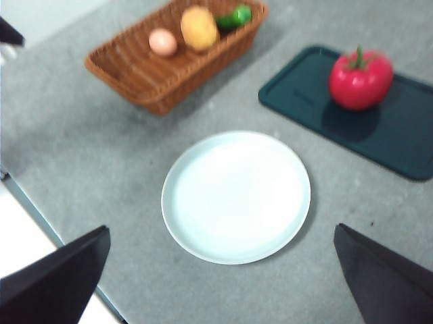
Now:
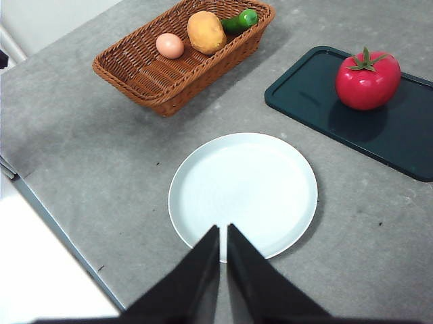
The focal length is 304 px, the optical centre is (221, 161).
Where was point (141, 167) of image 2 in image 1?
[134, 166]
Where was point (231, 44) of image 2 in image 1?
[225, 42]
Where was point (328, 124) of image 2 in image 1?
[321, 124]
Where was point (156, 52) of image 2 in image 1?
[149, 50]
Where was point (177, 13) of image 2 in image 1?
[171, 10]
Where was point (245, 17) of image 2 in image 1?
[239, 15]
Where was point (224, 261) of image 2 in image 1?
[219, 262]
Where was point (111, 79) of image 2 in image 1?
[104, 77]
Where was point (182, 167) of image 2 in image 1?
[175, 167]
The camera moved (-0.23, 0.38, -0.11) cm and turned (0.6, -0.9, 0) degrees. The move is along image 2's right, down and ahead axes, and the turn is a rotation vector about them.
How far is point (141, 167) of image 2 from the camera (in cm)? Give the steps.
Match in image 1: (134, 166)
Lens distortion: small
Corrected for the turn = (134, 166) rotated by (-0.6, 0.9, 0) degrees = (139, 169)
Disparity in x = 139 - 141 = -2 px, too small to triangulate
Depth ≈ 45.5 cm
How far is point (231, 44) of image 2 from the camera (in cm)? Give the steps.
Match in image 1: (225, 42)
Lens distortion: small
Corrected for the turn = (225, 42) rotated by (-0.6, 0.9, 0) degrees = (230, 46)
Disparity in y = 46 - 44 = 2 px, too small to triangulate
Depth ≈ 49.1 cm
